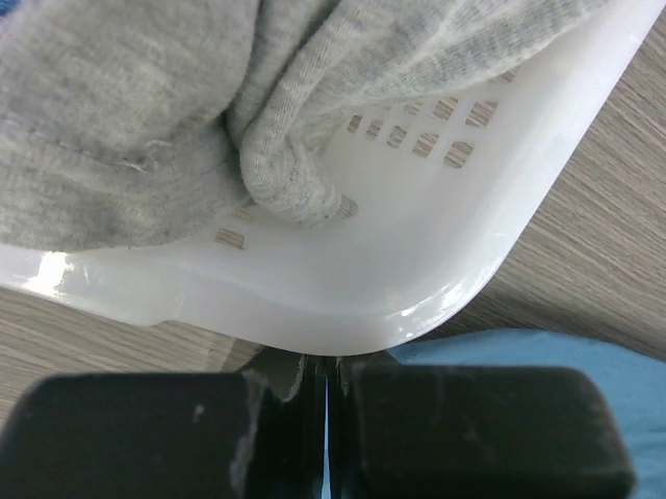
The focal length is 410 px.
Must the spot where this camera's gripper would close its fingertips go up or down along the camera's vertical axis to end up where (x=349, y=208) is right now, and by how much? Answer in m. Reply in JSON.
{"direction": "up", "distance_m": 0.030}

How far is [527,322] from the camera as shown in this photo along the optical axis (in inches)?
8.96

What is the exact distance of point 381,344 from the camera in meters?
0.089

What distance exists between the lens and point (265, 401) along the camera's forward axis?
0.125 feet

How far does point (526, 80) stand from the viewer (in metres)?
0.088

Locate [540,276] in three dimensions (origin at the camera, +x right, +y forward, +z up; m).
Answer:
(0.112, 0.220, -0.013)

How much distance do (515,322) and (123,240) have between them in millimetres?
211

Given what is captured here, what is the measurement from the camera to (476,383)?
0.111ft

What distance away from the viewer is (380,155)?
0.117 m

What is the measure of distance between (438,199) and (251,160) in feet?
0.145

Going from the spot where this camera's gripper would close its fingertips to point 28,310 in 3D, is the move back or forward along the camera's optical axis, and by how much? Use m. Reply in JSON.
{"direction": "forward", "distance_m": 0.027}

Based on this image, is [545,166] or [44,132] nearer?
[44,132]

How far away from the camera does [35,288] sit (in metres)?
0.077

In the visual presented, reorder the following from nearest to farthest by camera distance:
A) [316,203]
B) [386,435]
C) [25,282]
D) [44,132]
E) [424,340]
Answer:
[386,435] < [44,132] < [25,282] < [316,203] < [424,340]

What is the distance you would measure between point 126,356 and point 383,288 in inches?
6.03

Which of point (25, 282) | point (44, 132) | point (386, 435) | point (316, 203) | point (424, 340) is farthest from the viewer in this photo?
point (424, 340)

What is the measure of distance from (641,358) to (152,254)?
0.282 m

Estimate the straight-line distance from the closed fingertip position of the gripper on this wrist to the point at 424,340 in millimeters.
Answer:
88

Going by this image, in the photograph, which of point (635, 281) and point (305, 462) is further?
point (635, 281)

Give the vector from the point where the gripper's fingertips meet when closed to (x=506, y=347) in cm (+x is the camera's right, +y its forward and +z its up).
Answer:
(9.5, 6.7, -3.3)

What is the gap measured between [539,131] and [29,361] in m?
0.219

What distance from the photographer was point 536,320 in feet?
0.749

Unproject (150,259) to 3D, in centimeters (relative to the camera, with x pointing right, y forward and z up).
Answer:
(-3.7, 8.1, -0.2)

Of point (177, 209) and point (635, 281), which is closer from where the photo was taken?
point (177, 209)

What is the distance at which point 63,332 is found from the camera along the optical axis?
0.182m

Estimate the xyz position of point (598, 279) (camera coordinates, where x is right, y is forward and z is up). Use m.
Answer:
(0.149, 0.227, -0.015)

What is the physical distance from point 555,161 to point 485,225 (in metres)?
0.020
